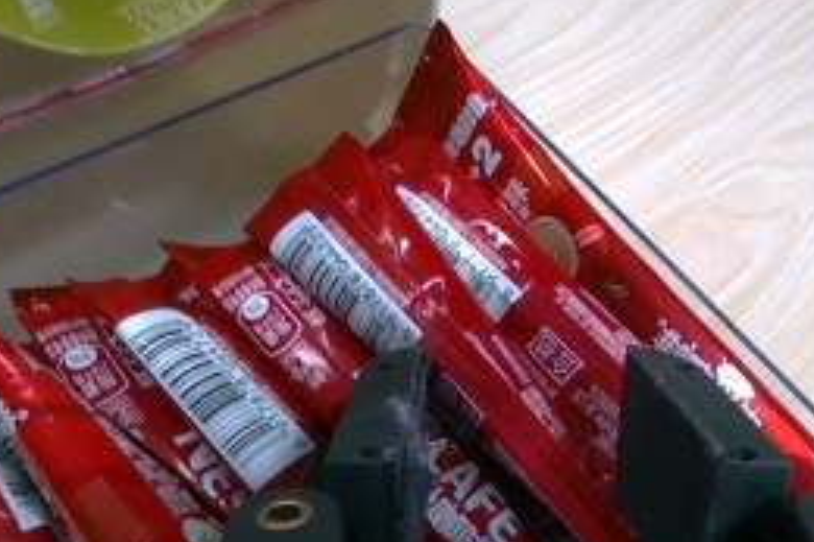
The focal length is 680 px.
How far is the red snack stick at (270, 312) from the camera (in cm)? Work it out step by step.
True size ≈ 1.3 cm
Opposite edges: (246, 337), (297, 286)
Apparent size = √((297 - 246)² + (337 - 286)²) = 72 px
Depth = focal length × true size / apparent size = 680 × 1.3 / 72 = 12.3 cm
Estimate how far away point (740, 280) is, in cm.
22.5
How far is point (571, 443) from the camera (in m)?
0.106
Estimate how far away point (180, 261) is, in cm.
12.5
